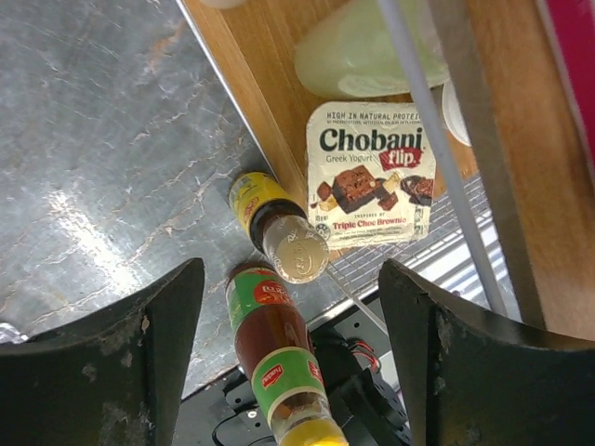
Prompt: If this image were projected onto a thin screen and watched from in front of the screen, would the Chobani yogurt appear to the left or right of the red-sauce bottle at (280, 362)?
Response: right

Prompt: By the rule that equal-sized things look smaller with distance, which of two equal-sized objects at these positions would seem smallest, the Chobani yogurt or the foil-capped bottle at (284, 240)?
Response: the Chobani yogurt

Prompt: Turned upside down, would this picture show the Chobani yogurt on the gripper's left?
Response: yes

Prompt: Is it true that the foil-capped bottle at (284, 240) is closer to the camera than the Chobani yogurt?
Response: yes

